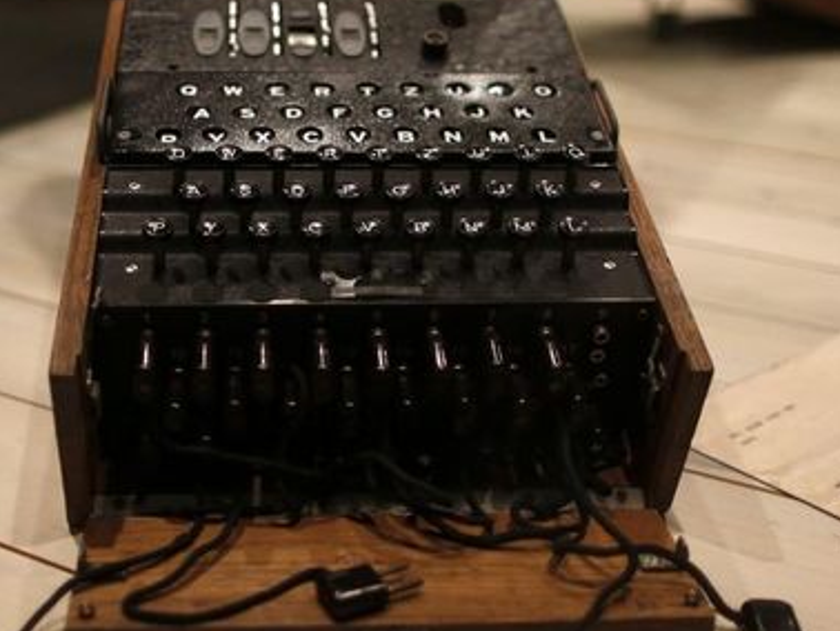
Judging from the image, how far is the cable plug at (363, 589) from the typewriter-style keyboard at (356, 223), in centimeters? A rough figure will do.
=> They're about 17cm apart.
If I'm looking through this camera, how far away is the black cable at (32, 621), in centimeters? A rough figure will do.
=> 75cm from the camera.
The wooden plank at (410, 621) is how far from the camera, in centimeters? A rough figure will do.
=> The depth is 74cm.
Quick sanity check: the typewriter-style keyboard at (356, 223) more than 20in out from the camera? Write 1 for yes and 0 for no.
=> 1
